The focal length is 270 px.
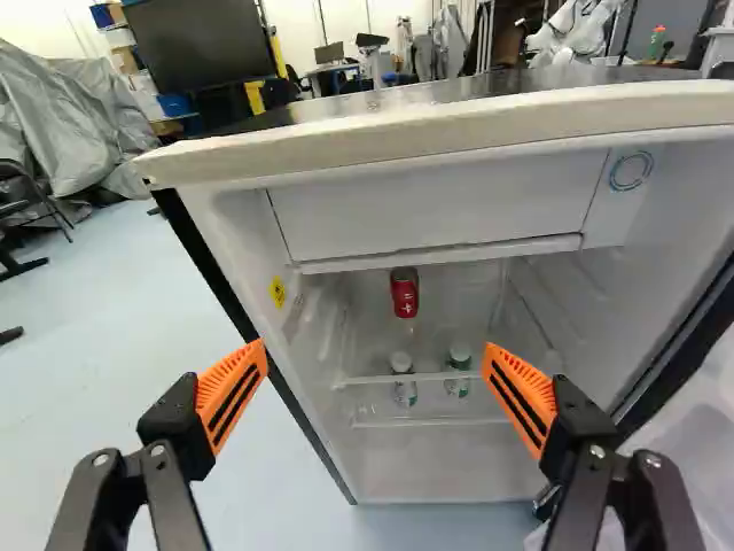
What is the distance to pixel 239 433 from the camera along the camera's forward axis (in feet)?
2.83

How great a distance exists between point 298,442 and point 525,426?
0.85 m

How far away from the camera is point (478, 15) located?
3996 mm

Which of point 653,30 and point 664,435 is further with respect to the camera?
point 653,30

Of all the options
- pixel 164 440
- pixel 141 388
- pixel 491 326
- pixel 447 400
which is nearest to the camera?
pixel 164 440

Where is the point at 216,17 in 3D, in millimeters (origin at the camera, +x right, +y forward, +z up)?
(-1776, 2884, 2958)

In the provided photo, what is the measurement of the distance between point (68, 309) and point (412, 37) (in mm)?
8027

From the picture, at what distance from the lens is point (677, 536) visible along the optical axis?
0.243 feet

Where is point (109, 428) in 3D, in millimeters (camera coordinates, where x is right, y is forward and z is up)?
(-930, 921, -486)

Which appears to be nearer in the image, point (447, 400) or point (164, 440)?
point (164, 440)

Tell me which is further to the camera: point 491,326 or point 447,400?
point 491,326

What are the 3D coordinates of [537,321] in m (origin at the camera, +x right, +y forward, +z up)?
(0.311, 0.535, -0.067)

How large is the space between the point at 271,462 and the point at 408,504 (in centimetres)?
40.1

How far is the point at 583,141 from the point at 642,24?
11.248 ft

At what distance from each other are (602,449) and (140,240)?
3.08 metres

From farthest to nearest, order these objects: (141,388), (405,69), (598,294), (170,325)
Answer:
(405,69)
(170,325)
(141,388)
(598,294)

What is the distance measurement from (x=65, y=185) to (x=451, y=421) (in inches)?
155.07

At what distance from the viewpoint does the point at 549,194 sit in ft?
0.91

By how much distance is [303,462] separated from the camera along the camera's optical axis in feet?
2.54

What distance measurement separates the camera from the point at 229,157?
0.594 feet

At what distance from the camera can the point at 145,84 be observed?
4022mm

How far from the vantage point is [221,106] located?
3623 mm

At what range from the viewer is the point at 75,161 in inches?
102.60
